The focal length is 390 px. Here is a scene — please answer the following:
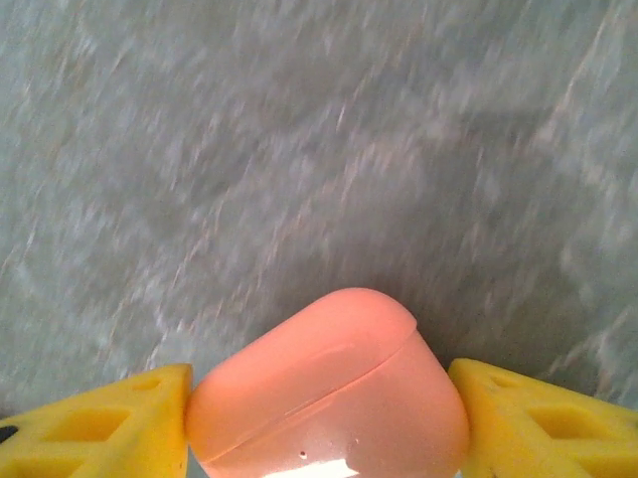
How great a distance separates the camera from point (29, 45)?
0.121 meters

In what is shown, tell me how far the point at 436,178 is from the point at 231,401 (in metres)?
0.063

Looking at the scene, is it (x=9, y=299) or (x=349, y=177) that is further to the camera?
(x=9, y=299)

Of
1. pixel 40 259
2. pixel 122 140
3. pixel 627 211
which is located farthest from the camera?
pixel 40 259

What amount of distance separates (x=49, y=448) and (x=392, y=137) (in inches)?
3.27

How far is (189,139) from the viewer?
0.349 feet

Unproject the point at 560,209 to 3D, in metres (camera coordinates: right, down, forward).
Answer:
(0.048, -0.006, 0.078)

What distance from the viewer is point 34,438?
0.062m

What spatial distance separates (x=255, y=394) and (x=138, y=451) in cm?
2.2

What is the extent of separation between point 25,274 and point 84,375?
1.67 inches

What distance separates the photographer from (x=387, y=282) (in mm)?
93

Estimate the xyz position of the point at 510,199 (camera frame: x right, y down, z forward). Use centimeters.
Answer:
(4.0, -0.8, 8.0)

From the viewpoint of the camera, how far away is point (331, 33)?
8.8 cm

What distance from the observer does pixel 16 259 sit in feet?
0.468

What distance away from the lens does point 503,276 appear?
8.4 cm

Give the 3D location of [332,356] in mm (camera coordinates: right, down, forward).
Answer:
(3, 23, 77)

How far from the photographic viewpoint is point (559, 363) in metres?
0.083

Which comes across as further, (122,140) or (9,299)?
(9,299)

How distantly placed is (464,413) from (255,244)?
0.207ft

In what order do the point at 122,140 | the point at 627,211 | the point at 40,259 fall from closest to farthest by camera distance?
the point at 627,211
the point at 122,140
the point at 40,259

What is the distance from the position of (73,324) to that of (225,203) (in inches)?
3.11

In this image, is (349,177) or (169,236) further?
(169,236)

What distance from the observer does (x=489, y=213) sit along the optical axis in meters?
0.082
